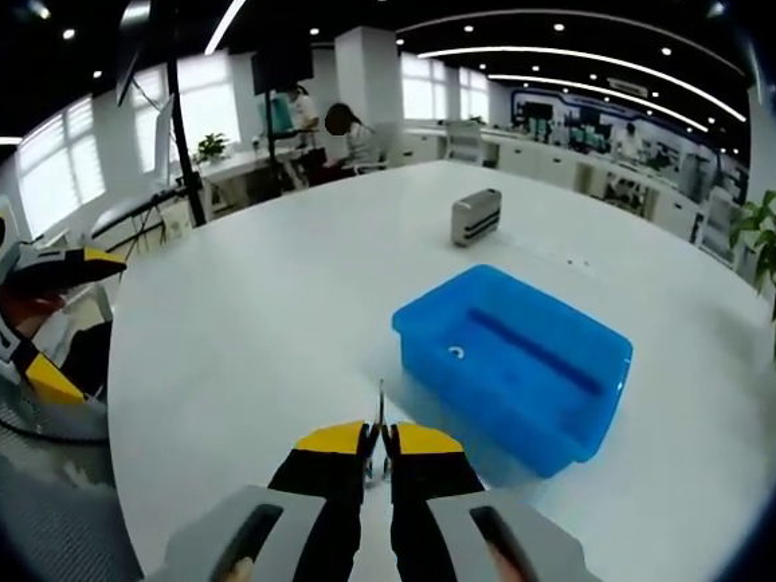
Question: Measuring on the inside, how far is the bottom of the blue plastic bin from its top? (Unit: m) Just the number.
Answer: 0.048

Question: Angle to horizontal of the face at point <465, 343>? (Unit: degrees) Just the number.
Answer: 3

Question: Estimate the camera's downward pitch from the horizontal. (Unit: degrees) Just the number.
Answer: 35

